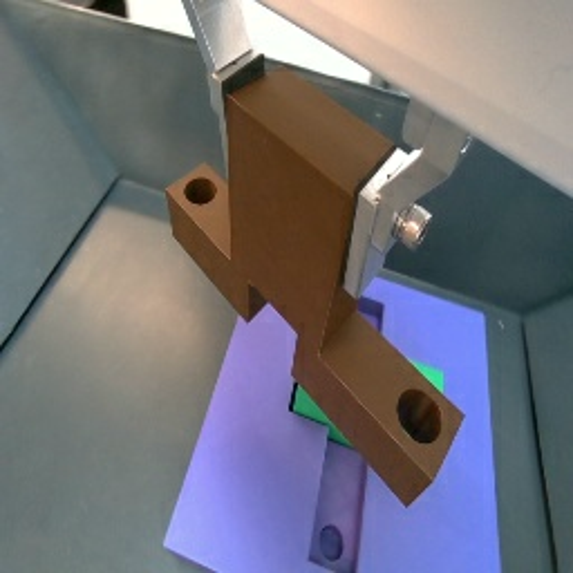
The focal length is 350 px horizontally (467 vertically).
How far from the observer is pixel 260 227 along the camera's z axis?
0.150 meters

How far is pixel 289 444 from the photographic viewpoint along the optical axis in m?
0.276

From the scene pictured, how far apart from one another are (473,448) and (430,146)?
0.847 feet

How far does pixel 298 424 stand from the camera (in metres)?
0.284

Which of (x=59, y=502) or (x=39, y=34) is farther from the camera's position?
(x=39, y=34)

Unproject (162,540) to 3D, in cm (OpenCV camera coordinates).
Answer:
(-9.7, 15.8, 28.6)

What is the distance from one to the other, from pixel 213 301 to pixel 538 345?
0.362 metres

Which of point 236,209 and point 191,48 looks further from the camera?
point 191,48

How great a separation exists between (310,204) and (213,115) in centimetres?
32.1

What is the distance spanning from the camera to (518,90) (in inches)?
2.41

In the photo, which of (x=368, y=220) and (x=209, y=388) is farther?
(x=209, y=388)

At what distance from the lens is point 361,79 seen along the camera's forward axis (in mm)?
423

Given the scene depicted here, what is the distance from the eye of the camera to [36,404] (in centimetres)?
33.1

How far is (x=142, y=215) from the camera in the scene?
0.451 m

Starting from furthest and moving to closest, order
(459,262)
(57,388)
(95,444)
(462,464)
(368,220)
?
(459,262)
(57,388)
(95,444)
(462,464)
(368,220)

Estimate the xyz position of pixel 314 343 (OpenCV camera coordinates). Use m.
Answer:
(0.015, 0.019, 0.158)

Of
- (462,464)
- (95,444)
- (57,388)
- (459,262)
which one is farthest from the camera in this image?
(459,262)

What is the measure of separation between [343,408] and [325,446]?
12.7 cm

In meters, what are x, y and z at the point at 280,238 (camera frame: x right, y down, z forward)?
(0.000, -0.015, 0.142)

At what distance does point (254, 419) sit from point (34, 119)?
14.89 inches

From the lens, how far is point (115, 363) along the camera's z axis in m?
0.355

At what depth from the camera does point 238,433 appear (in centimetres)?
27.7

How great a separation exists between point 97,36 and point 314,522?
1.452ft
